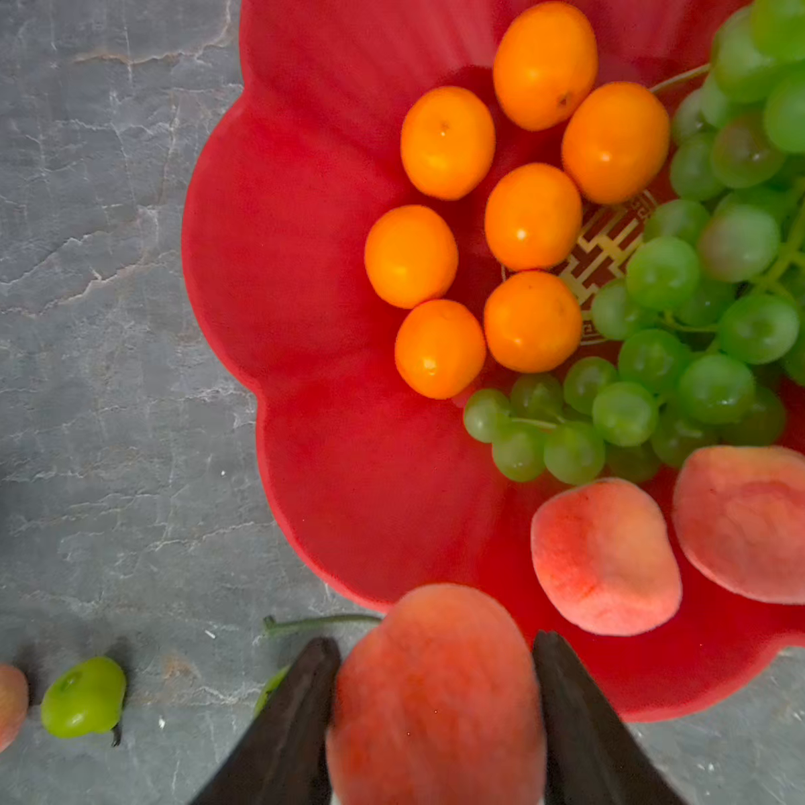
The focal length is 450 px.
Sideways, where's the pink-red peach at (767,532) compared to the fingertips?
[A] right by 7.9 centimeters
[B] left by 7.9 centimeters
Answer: A
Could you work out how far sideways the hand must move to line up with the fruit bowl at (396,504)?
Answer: Left by 1.1 centimeters
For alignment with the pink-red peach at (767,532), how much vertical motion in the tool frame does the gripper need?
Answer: Up by 1.5 centimeters
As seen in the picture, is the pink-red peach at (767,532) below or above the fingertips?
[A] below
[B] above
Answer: B
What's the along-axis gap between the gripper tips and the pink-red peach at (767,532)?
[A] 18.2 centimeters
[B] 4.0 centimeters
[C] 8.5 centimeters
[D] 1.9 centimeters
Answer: D
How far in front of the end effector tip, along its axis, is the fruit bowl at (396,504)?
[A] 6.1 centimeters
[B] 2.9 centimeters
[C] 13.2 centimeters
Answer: A
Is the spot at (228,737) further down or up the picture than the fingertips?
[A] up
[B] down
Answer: B
